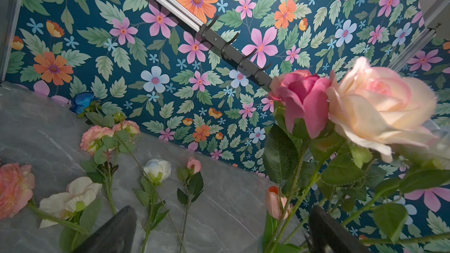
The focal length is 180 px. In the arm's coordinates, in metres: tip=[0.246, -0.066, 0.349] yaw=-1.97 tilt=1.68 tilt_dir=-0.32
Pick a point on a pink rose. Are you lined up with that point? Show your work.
Pink rose: at (302, 100)
Where the gripper would land if lowered vertically: below the picture
Offset right in the picture ≈ 0.033 m
Offset up in the picture ≈ 0.076 m
Picture right, in the arm's axes = (cos(yaw), sin(yaw)) = (cos(-1.97), sin(-1.97)) = (-0.389, -0.921)
Picture up, in the arm's axes = (-sin(yaw), cos(yaw)) = (0.921, -0.389)
Move = offset right × picture right + offset up × picture up = 0.033 × (-0.389, -0.921) + 0.076 × (0.921, -0.389) = (0.057, -0.060) m
Target = tip + move = (0.246, -0.066) + (0.057, -0.060) = (0.303, -0.126) m
Length of the move = √(0.057² + (-0.060)²) = 0.083 m
Lined up (within 0.02 m)? 0.083 ≥ 0.02, so no
